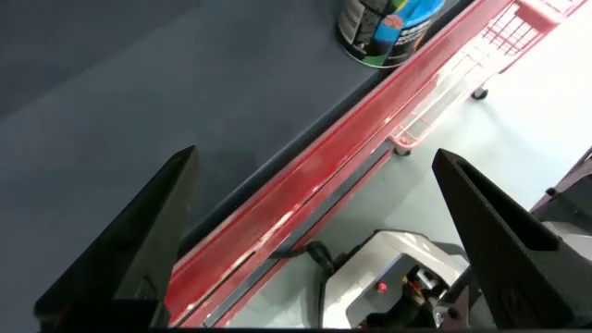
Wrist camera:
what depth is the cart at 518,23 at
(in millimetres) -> 626 millimetres.
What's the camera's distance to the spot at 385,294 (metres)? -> 0.89 metres.
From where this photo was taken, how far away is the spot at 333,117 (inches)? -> 8 inches.
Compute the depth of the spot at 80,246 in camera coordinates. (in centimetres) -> 17 centimetres.
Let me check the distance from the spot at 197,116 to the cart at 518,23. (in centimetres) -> 73 centimetres.
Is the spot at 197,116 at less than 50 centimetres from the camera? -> Yes.
